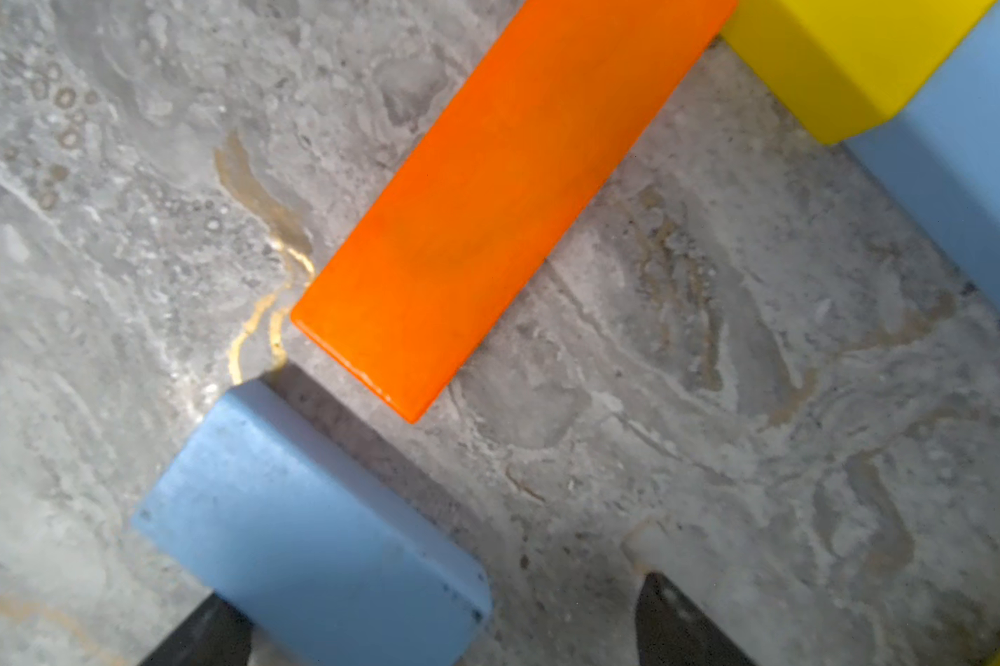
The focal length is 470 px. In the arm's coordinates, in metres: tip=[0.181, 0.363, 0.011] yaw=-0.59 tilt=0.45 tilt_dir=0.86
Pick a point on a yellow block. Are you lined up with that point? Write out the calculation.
Yellow block: at (860, 3)
Going straight down, the gripper lands at: (456, 606)
Gap right in the image: about 0.068 m
Gap up in the image: about 0.106 m
Image right, in the arm's axes = (cos(yaw), sin(yaw)) = (cos(-0.59), sin(-0.59)) = (0.831, -0.556)
Image up, in the arm's axes = (-sin(yaw), cos(yaw)) = (0.556, 0.831)
Move = gap right * image right + gap up * image up = 0.068 * (0.831, -0.556) + 0.106 * (0.556, 0.831) = (0.115, 0.050) m
Goal = tip + move = (0.181, 0.363) + (0.115, 0.050) = (0.296, 0.413) m
Length of the move = sqrt(0.115^2 + 0.050^2) = 0.125 m
Lined up (within 0.02 m)? 0.125 >= 0.02, so no
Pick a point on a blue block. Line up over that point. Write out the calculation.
Blue block: at (282, 525)
Going straight down, the gripper lands at: (456, 606)
Gap right in the image: about -0.031 m
Gap up in the image: about 0.020 m
Image right, in the arm's axes = (cos(yaw), sin(yaw)) = (cos(-0.59), sin(-0.59)) = (0.831, -0.556)
Image up, in the arm's axes = (-sin(yaw), cos(yaw)) = (0.556, 0.831)
Move = gap right * image right + gap up * image up = -0.031 * (0.831, -0.556) + 0.020 * (0.556, 0.831) = (-0.015, 0.034) m
Goal = tip + move = (0.181, 0.363) + (-0.015, 0.034) = (0.166, 0.397) m
Length of the move = sqrt((-0.015)^2 + 0.034^2) = 0.037 m
Already lined up (within 0.02 m)? 0.037 >= 0.02, so no
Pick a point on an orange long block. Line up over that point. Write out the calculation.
Orange long block: at (627, 8)
Going straight down, the gripper lands at: (456, 606)
Gap right in the image: about 0.028 m
Gap up in the image: about 0.104 m
Image right, in the arm's axes = (cos(yaw), sin(yaw)) = (cos(-0.59), sin(-0.59)) = (0.831, -0.556)
Image up, in the arm's axes = (-sin(yaw), cos(yaw)) = (0.556, 0.831)
Move = gap right * image right + gap up * image up = 0.028 * (0.831, -0.556) + 0.104 * (0.556, 0.831) = (0.081, 0.071) m
Goal = tip + move = (0.181, 0.363) + (0.081, 0.071) = (0.262, 0.434) m
Length of the move = sqrt(0.081^2 + 0.071^2) = 0.108 m
Already lined up (within 0.02 m)? 0.108 >= 0.02, so no
